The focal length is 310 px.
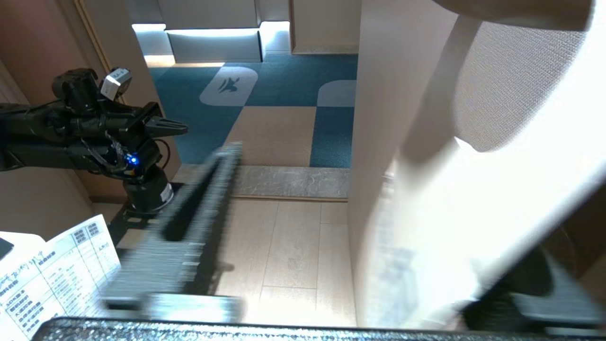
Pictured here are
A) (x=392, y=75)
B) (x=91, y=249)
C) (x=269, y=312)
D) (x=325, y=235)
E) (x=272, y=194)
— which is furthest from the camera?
(x=272, y=194)

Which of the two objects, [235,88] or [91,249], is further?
[235,88]

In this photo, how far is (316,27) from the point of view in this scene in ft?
9.919

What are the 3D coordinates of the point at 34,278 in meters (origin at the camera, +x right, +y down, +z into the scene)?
(-0.303, 0.121, 0.340)

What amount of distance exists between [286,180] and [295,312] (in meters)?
0.679

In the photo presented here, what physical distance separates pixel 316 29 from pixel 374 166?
2.746m

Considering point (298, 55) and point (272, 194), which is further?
point (298, 55)

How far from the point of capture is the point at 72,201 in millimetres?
1367

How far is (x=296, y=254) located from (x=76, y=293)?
2.866 ft

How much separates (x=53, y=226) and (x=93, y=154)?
1003mm

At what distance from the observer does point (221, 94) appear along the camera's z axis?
2.405 metres

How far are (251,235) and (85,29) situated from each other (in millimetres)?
938

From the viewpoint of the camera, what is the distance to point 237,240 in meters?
1.276

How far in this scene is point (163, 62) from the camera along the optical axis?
9.874ft

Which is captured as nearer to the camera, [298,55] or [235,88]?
[235,88]

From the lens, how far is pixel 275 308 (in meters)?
1.042

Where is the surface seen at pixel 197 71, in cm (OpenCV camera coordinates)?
(-99.6, -91.1, 282.4)

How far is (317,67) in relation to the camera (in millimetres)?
2782

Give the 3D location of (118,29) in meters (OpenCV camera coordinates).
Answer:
(-0.707, -0.534, 1.154)

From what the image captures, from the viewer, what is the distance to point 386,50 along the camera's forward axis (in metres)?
0.539

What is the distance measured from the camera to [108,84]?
1.614 ft

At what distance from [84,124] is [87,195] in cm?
113.5

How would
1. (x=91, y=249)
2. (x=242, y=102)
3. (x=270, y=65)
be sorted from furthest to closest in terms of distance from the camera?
(x=270, y=65) → (x=242, y=102) → (x=91, y=249)
